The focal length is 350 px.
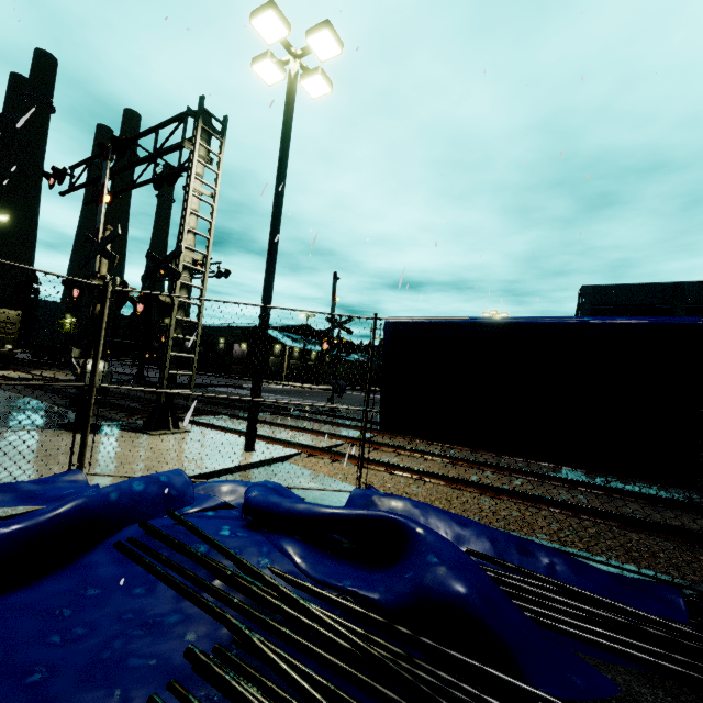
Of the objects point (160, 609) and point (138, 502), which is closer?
point (160, 609)

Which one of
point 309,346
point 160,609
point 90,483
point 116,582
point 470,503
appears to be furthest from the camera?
point 309,346

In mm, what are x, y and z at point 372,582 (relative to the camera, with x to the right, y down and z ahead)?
(199, 2144, 3260)

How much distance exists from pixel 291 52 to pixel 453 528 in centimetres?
1082

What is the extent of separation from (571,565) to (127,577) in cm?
463

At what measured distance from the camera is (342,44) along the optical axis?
331 inches

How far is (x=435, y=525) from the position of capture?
14.8 feet

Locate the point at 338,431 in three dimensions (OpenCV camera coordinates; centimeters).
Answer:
(-44, 279, 1234)

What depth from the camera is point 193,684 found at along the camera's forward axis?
2.27 m

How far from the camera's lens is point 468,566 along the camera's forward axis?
3.06 meters

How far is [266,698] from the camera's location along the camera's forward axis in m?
2.15

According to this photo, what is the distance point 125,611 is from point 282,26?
10780mm

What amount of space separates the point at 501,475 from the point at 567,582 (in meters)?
4.61

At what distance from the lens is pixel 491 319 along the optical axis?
17.0 feet

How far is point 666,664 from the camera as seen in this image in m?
2.67

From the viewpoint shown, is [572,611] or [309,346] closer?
[572,611]

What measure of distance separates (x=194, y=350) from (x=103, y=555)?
669 centimetres

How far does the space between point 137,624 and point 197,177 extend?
386 inches

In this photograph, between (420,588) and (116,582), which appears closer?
(420,588)

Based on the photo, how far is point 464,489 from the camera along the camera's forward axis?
6691mm

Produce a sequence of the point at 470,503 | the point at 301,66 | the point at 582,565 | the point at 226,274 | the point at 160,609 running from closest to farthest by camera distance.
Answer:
the point at 160,609 → the point at 582,565 → the point at 470,503 → the point at 301,66 → the point at 226,274

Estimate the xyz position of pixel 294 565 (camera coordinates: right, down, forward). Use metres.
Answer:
(-0.57, 2.16, 3.55)

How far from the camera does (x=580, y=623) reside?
3086 millimetres
